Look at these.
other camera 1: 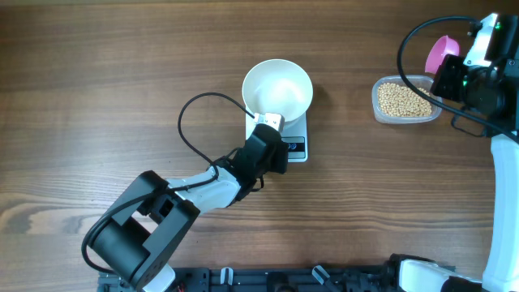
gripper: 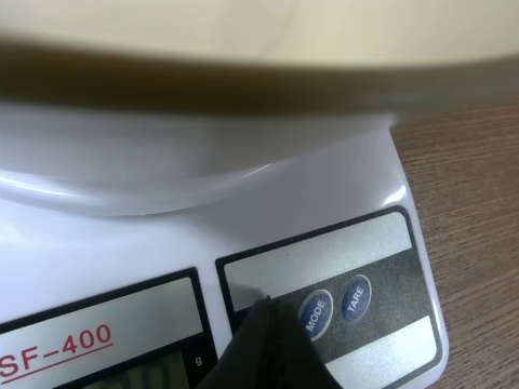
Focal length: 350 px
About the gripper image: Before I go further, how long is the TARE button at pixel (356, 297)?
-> 0.6 inches
